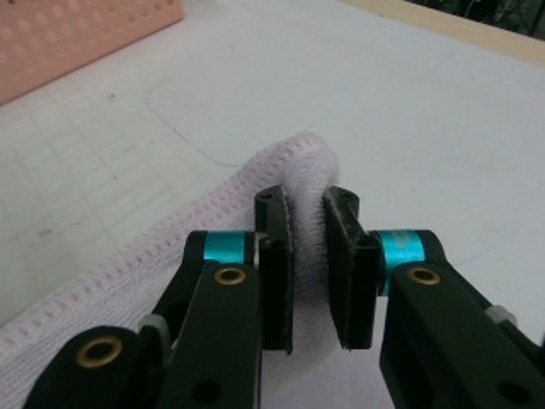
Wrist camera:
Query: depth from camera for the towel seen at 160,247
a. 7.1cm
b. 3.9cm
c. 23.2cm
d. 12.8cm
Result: d
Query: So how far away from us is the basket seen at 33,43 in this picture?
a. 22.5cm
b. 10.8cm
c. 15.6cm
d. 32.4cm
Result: d
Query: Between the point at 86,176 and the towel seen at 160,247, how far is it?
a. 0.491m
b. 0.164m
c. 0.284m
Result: b
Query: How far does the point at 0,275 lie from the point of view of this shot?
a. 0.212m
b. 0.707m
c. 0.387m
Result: a
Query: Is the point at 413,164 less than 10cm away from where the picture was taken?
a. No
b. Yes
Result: a
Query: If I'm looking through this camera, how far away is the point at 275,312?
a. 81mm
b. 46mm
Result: a
